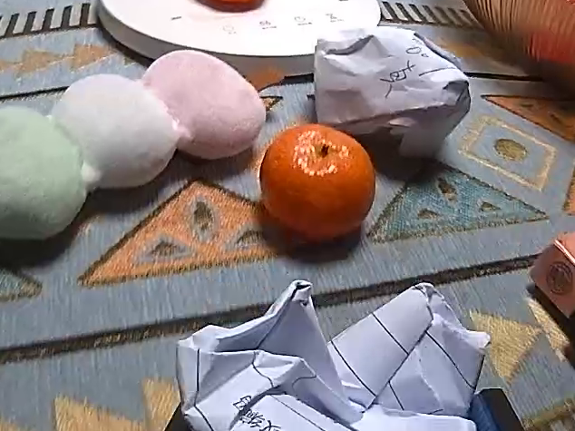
- width of the orange near (318, 181) in scene: 4 cm
- the white lamp z-depth: 25 cm
- shallower of the orange near (318, 181) and the woven basket: The orange
